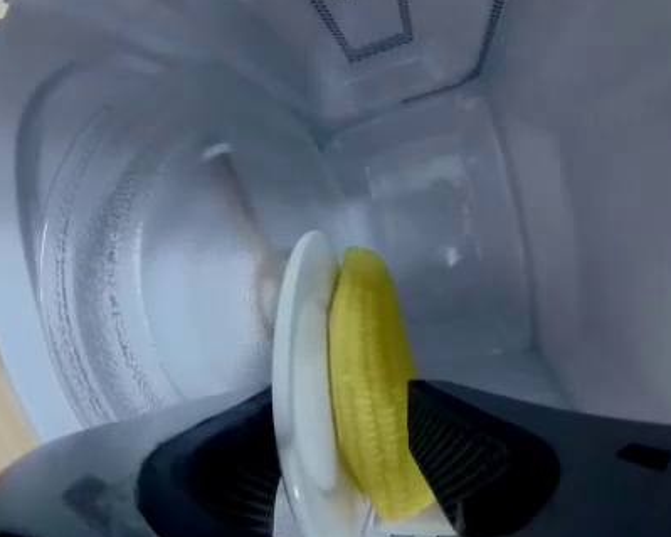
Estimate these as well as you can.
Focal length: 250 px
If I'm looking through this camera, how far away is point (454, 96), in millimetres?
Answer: 186 mm
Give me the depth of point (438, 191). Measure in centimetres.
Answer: 22.2 cm
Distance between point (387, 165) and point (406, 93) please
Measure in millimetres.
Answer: 68 mm
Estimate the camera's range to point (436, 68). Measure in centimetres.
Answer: 16.1 cm
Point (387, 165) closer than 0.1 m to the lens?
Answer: No
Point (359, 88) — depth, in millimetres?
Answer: 181 mm
